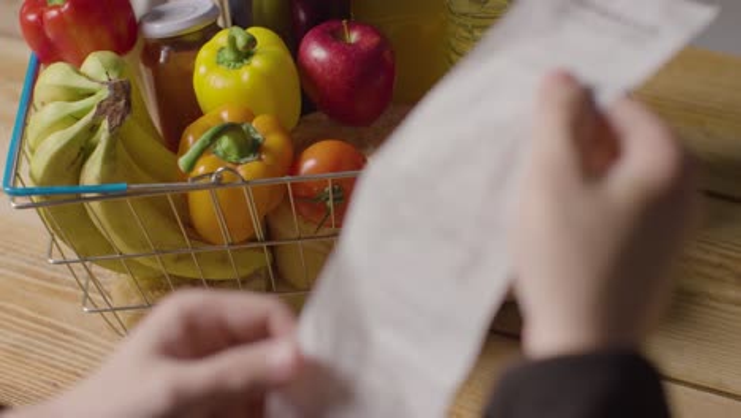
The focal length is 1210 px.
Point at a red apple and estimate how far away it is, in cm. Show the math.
Location: (347, 70)
Opposite edges: (322, 24), (374, 121)
Size in pixels = sqrt((374 - 322)^2 + (121 - 24)^2) = 110 px
Actual size ≈ 8.1 cm
Depth = focal length * actual size / size in pixels = 1210 * 8.1 / 110 = 89.1 cm
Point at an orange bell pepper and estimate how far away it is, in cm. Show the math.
Location: (241, 163)
Opposite edges: (224, 243), (243, 106)
Size in pixels = sqrt((243 - 224)^2 + (243 - 106)^2) = 138 px
Actual size ≈ 9.5 cm
Depth = focal length * actual size / size in pixels = 1210 * 9.5 / 138 = 83.3 cm
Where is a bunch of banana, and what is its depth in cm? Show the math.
Location: (114, 151)
Opposite edges: (45, 72), (190, 277)
Size in pixels = sqrt((190 - 45)^2 + (277 - 72)^2) = 251 px
Actual size ≈ 17.2 cm
Depth = focal length * actual size / size in pixels = 1210 * 17.2 / 251 = 82.9 cm
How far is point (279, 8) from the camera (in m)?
0.929
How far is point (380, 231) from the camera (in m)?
0.589
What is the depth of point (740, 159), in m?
0.905
